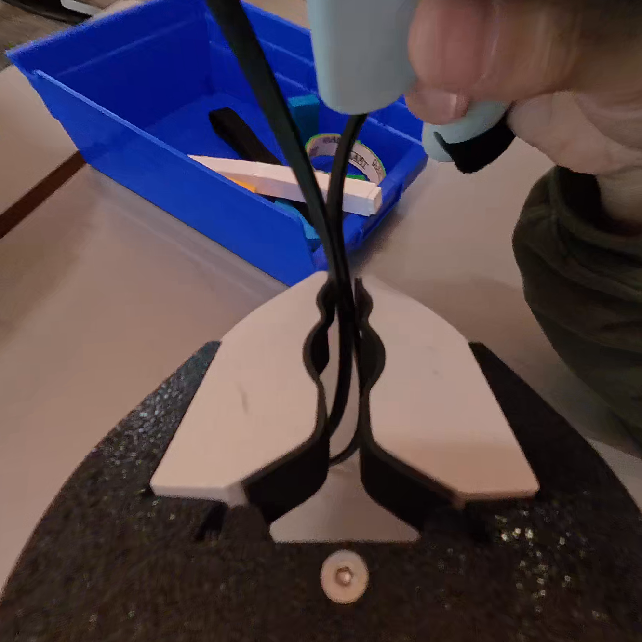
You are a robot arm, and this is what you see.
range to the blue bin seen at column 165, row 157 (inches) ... 11
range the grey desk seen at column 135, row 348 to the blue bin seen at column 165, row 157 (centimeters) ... 14
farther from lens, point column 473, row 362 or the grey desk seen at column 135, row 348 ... grey desk seen at column 135, row 348
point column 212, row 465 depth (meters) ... 0.07
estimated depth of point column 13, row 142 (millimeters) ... 413
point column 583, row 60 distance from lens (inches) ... 3
